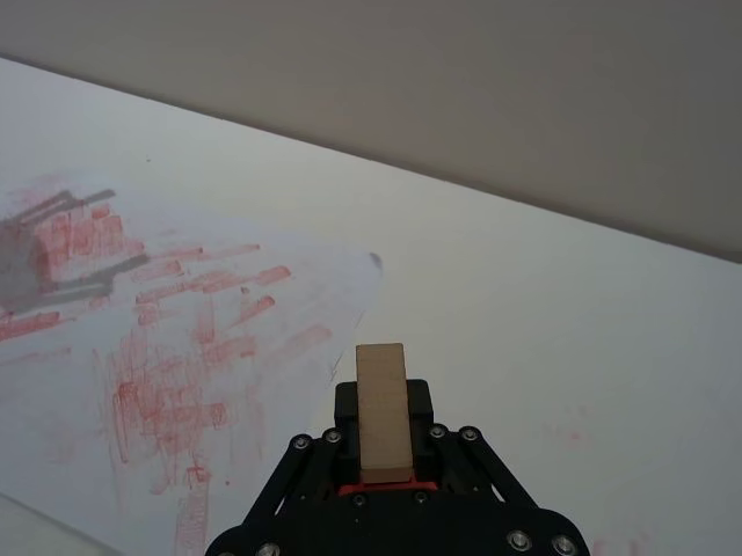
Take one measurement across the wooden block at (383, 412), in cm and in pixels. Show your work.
Physical size ≈ 1.7 cm
Edges: (357, 414), (408, 412)
Size in pixels = √((408 - 357)² + (414 - 412)²) = 51 px
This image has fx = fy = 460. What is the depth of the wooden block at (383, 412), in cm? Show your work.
Depth = focal length × physical size / size in pixels = 460 × 1.7 / 51 = 15.3 cm
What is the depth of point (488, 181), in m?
0.340
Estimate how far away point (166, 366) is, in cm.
23.9
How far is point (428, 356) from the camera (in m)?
0.249
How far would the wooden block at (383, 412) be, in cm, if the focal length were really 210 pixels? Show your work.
Depth = focal length × physical size / size in pixels = 210 × 1.7 / 51 = 7.0 cm
